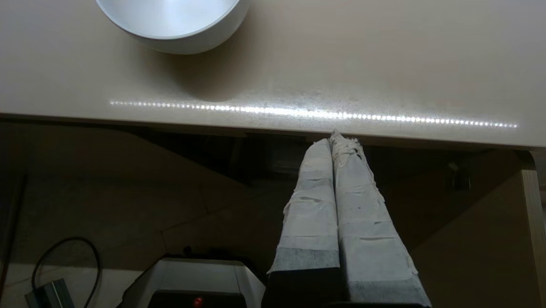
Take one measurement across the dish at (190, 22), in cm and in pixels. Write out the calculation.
True size ≈ 9.1 cm
Edge pixels: (111, 22), (242, 22)
Size in pixels = 242 - 111 = 131 px
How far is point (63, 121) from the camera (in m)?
0.27
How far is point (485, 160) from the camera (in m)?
0.36
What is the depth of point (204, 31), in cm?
21.2
